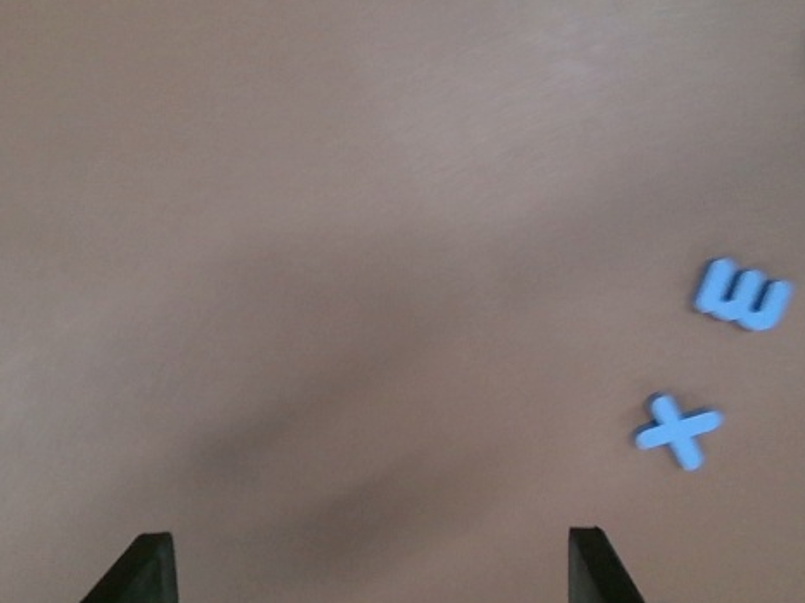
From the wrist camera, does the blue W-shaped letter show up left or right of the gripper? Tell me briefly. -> Right, I think.
